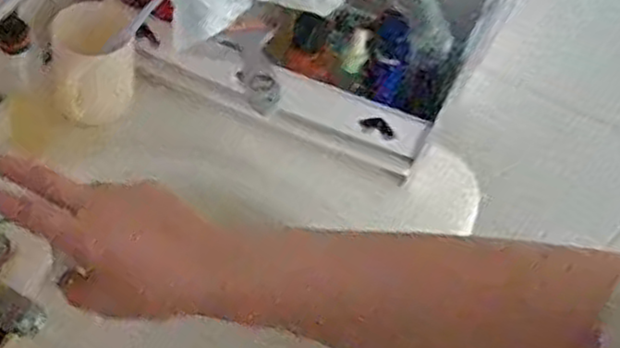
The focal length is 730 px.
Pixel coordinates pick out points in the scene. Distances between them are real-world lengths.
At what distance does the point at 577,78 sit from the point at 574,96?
0.021 meters

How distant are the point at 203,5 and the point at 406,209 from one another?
269 millimetres

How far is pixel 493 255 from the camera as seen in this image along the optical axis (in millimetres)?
413

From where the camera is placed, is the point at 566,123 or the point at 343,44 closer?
the point at 343,44

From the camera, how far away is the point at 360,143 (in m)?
0.705

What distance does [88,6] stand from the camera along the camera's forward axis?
0.674m

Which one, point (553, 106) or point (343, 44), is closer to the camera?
point (343, 44)

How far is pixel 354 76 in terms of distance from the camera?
2.244 feet

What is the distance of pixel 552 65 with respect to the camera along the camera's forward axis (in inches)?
29.13

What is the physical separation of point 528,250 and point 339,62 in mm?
314

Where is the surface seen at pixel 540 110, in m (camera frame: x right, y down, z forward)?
(0.220, -0.065, 0.784)

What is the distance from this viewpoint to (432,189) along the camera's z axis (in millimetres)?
713

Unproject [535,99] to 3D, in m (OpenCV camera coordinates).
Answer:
(0.213, -0.075, 0.776)

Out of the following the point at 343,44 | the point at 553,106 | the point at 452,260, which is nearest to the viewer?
the point at 452,260

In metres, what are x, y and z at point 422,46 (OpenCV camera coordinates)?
(0.094, -0.113, 0.668)

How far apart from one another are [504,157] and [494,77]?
9.6cm

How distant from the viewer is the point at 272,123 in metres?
0.710

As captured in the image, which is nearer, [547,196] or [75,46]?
[75,46]

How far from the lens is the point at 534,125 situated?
2.610 feet

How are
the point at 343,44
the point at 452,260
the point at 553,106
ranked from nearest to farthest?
the point at 452,260
the point at 343,44
the point at 553,106

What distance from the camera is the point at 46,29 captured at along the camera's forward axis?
680mm

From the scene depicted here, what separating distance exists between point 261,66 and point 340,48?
75 millimetres

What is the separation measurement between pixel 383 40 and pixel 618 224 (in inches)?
13.43
